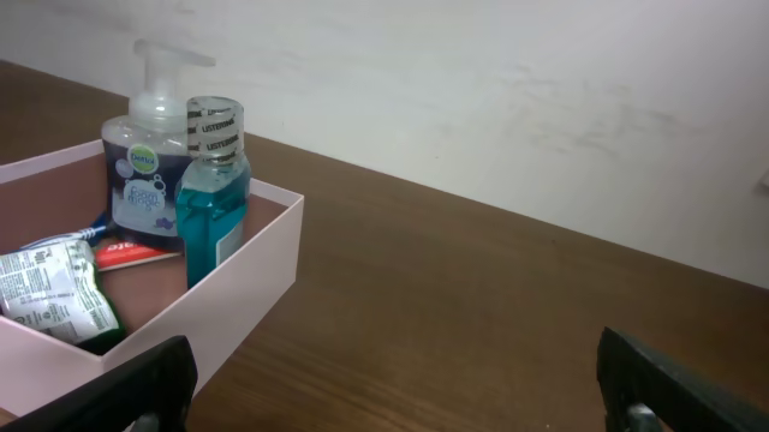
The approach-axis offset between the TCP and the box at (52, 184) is 219 millimeters.
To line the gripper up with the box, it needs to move 267 millimeters left.
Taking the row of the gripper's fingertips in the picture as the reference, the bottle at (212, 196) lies above it.
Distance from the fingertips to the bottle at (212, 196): 175 millimeters.
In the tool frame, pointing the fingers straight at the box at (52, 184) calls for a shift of 267 millimeters left and 35 millimeters down.
